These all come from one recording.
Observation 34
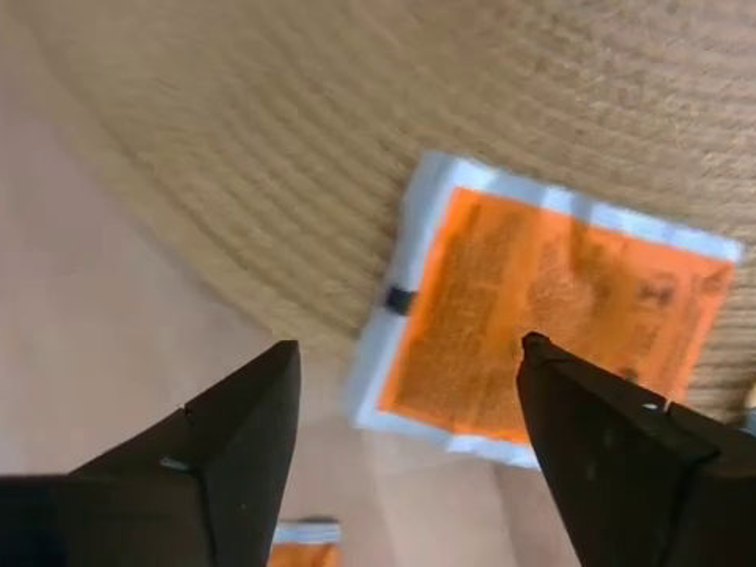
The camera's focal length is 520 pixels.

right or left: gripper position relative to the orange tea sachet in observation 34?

left

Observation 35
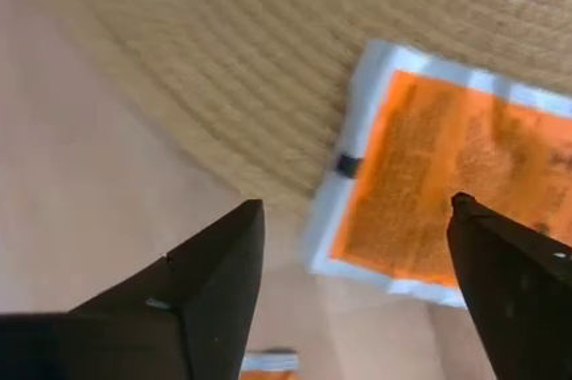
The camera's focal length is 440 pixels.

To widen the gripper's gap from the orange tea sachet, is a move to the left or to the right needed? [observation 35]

left

